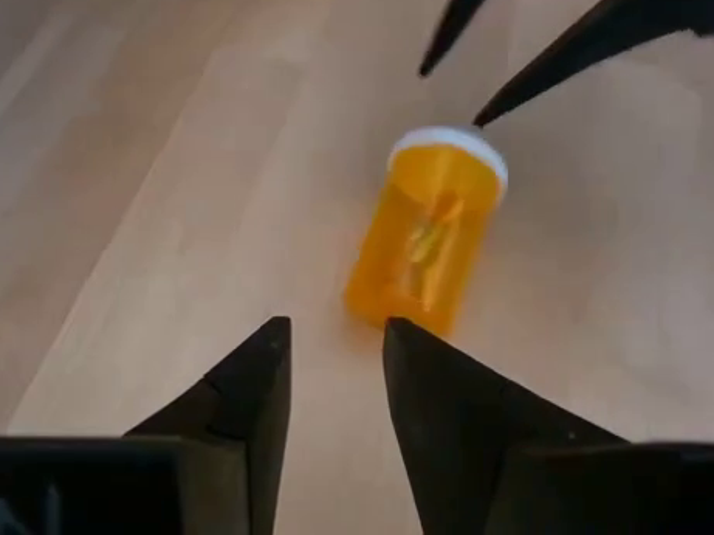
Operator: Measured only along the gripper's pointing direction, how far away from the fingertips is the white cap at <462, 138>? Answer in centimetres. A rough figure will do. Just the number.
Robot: 9
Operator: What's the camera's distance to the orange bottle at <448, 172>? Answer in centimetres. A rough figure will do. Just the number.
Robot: 19
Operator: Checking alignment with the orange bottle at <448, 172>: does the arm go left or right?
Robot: right
